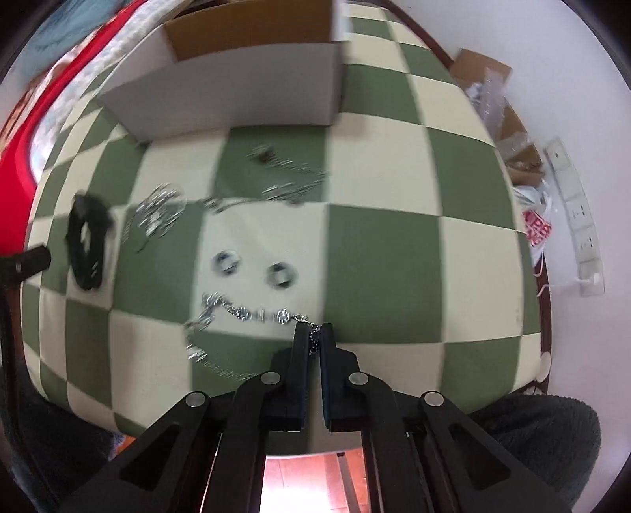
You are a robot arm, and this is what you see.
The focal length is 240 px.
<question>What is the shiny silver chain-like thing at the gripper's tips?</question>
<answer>It looks like a silver jewelry chain, such as a necklace or bracelet.</answer>
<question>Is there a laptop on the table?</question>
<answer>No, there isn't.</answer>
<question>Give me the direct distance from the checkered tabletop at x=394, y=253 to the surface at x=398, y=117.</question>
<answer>about 114 millimetres</answer>
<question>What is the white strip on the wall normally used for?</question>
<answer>Plugging in electrical devices</answer>
